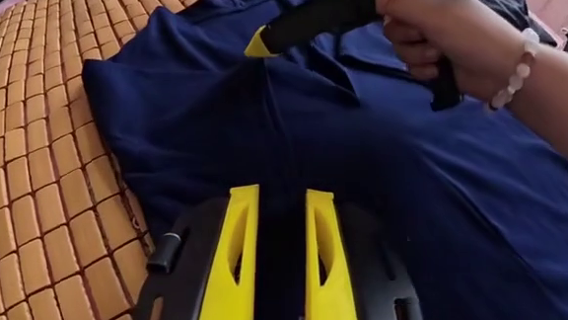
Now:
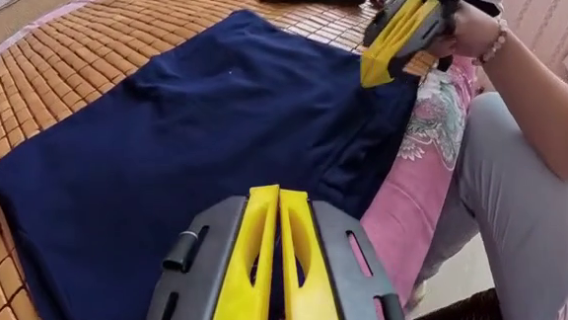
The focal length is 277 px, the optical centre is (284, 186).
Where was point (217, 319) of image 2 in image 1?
moved
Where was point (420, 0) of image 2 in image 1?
moved
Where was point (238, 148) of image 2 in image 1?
[508, 252]
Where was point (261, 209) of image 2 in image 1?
moved
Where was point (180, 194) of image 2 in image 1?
[466, 305]
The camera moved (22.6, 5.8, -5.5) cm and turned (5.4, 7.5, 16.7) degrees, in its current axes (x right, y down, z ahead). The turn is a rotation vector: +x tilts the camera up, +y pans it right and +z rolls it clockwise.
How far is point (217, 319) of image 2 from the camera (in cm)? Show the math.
Same point in image 1: it moved, so can't triangulate
Depth ≈ 6.7 cm
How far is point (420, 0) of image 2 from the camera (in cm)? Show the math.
Same point in image 1: it moved, so can't triangulate
Depth ≈ 21.2 cm
